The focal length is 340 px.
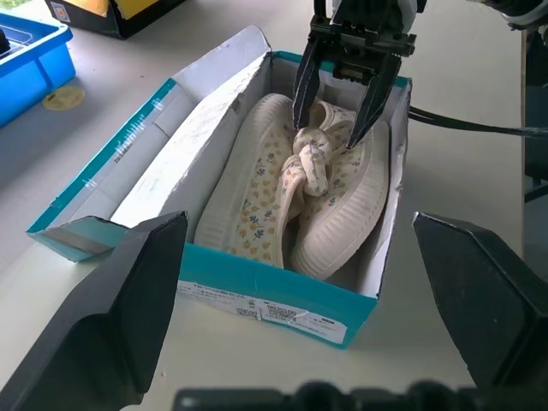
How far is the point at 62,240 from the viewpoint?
0.215 metres

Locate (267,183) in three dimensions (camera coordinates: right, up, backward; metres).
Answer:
(-0.004, 0.017, -0.242)

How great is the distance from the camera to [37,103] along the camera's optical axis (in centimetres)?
36.9

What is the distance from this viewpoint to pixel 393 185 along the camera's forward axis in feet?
0.731

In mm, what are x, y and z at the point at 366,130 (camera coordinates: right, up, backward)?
(67, 55, -240)

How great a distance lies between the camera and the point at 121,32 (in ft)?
1.439

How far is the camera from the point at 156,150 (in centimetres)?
29.9

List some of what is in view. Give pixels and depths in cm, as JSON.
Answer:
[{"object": "knot", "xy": [321, 158], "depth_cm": 23.4}]

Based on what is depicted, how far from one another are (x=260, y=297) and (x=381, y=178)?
113 mm

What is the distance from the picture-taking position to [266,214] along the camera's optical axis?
22.9 cm

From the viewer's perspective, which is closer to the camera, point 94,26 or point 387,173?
point 387,173

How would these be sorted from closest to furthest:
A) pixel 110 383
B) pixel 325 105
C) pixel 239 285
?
pixel 110 383
pixel 239 285
pixel 325 105

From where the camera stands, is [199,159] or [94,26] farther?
[94,26]

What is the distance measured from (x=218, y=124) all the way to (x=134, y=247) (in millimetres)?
177

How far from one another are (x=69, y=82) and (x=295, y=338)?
15.16 inches

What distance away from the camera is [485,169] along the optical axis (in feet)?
1.056

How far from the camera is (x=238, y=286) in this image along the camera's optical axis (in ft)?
0.651

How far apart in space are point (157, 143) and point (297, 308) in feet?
0.643
